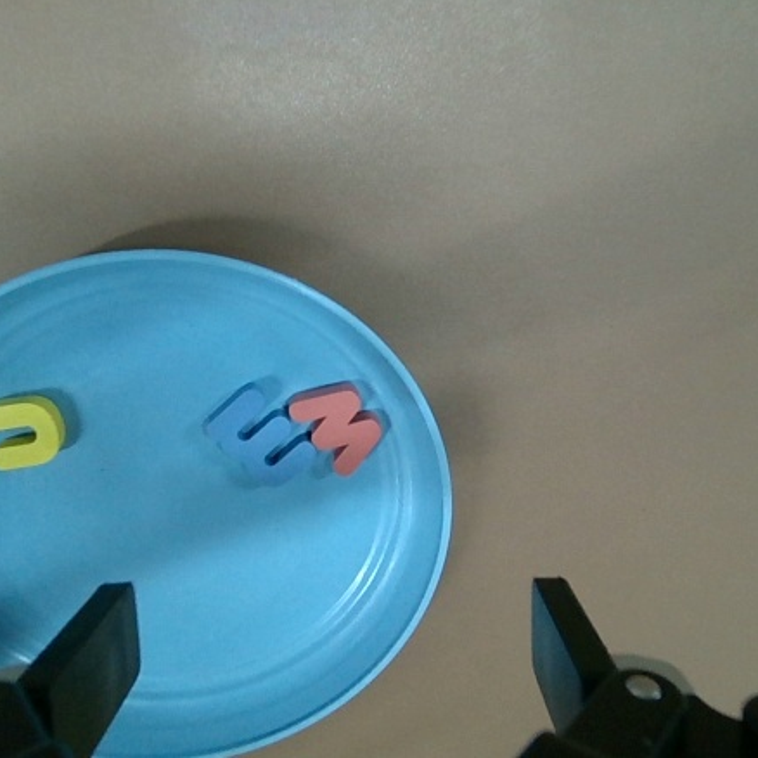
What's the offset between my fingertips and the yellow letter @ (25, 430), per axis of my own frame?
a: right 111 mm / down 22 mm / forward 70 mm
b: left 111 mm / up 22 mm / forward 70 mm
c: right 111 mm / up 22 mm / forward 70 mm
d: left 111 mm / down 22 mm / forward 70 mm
b
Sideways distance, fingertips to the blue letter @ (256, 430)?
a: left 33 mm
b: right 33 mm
a
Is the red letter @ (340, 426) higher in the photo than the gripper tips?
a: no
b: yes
b
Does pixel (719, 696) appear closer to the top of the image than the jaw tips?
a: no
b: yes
a
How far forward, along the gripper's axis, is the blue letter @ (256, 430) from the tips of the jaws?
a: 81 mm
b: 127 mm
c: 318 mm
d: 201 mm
a
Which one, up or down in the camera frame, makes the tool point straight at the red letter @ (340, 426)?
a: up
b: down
a
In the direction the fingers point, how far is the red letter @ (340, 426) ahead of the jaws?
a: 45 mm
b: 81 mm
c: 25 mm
b
